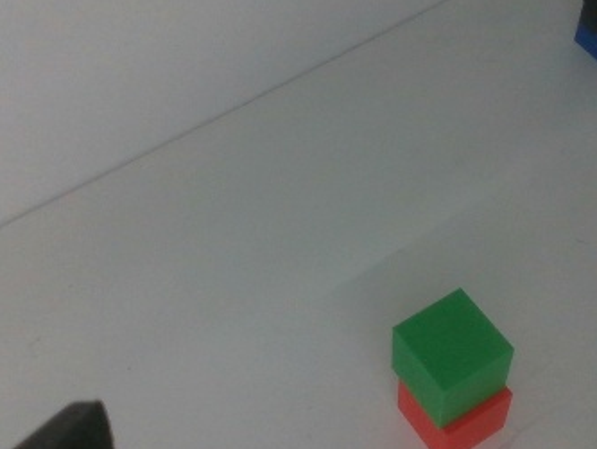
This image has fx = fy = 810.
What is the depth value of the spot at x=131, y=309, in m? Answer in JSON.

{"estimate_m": 0.631}

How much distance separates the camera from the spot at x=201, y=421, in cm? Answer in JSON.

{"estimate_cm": 56.2}

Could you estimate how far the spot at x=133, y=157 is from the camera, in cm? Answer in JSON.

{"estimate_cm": 72.4}

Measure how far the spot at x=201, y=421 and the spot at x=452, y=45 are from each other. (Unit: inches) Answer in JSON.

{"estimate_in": 16.9}

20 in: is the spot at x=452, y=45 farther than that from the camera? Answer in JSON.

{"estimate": true}

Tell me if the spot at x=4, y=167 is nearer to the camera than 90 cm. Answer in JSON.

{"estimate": true}

